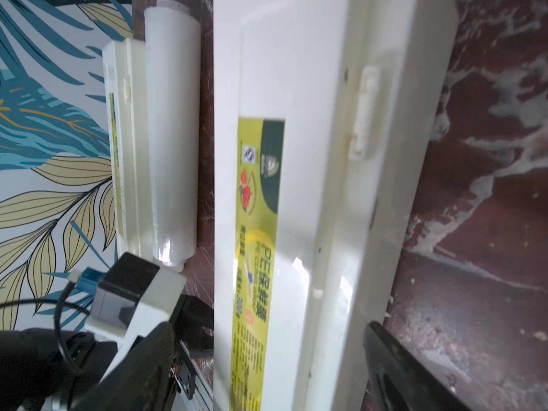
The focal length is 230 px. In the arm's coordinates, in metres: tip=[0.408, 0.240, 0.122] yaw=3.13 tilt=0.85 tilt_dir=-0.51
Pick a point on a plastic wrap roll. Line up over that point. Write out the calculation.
Plastic wrap roll: at (172, 30)
Going straight down, the gripper lands at: (293, 317)
Error right in the image: about -0.218 m
Error up in the image: about 0.218 m
Image right, in the arm's axes = (cos(yaw), sin(yaw)) = (cos(3.13), sin(3.13)) = (-1.000, 0.012)
Image up, in the arm's axes = (-sin(yaw), cos(yaw)) = (-0.012, -1.000)
Move = error right * image right + error up * image up = -0.218 * (-1.000, 0.012) + 0.218 * (-0.012, -1.000) = (0.215, -0.221) m
Target = tip + move = (0.408, 0.240) + (0.215, -0.221) = (0.623, 0.019) m
Length of the move = sqrt(0.215^2 + (-0.221)^2) = 0.308 m
Lined up to begin with (within 0.02 m)? 0.308 >= 0.02, so no
